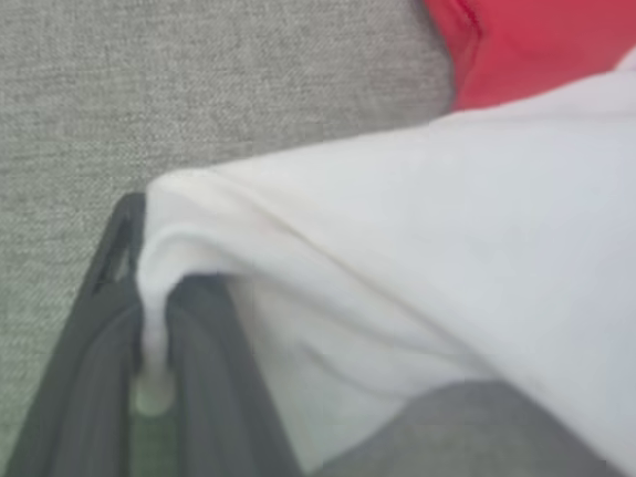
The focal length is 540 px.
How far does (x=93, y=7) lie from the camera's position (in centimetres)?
11.7

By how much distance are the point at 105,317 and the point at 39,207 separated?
4.2 centimetres

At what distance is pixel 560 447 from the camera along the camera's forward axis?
0.368ft

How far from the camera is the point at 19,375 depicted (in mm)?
92

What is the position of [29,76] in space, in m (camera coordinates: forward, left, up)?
(0.108, 0.064, 0.036)

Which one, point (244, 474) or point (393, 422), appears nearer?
point (244, 474)

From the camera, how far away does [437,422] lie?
108mm

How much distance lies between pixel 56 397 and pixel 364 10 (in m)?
0.110

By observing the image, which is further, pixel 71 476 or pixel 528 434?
pixel 528 434

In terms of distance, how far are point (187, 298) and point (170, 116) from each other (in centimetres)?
5.1

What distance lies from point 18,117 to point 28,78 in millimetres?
11

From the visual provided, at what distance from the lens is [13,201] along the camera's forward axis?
0.326ft

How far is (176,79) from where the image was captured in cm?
11.5

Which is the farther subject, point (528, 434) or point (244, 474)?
point (528, 434)

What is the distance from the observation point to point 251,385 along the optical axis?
6.7cm

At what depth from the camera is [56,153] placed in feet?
0.341

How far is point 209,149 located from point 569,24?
0.090 m

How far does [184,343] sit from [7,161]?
0.206ft

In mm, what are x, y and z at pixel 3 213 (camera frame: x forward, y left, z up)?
(98, 62, 4)

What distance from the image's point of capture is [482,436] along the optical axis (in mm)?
109

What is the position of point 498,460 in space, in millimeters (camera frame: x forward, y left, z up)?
(109, -30, -38)
